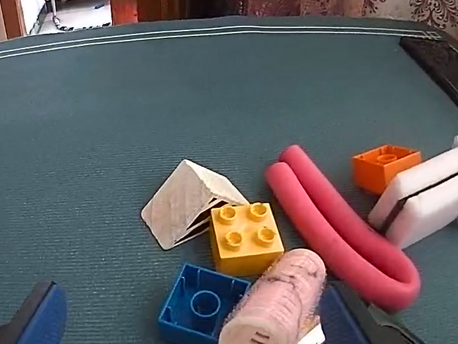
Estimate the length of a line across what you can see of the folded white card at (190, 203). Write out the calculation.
Real span: about 3.4 cm
Opposite edges: (172, 173), (204, 225)
Apparent span = sqrt((204 - 172)^2 + (225 - 173)^2) = 61 px
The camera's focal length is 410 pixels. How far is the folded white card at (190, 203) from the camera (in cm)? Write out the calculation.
Distance from the camera = focal length * real span / apparent span = 410 * 3.4 / 61 = 22.9 cm
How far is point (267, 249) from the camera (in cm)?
19.0
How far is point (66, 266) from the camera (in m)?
0.205
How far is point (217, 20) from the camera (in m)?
0.454
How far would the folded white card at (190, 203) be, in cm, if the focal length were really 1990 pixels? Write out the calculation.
Distance from the camera = focal length * real span / apparent span = 1990 * 3.4 / 61 = 110.9 cm
